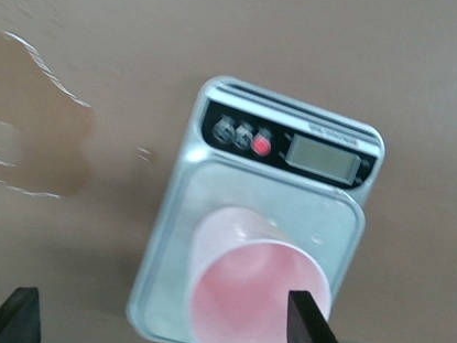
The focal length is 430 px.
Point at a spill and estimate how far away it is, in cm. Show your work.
Location: (15, 89)
Endpoints: (15, 35), (46, 194)
Span in pixels = sqrt((46 - 15)^2 + (194 - 35)^2) = 162 px
Actual span ≈ 11.6 cm
Depth = focal length * actual span / span in pixels = 430 * 11.6 / 162 = 30.8 cm
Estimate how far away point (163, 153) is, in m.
0.323
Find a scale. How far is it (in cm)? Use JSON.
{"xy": [278, 156], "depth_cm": 31.2}
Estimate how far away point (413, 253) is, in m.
0.364
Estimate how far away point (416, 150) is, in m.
0.345
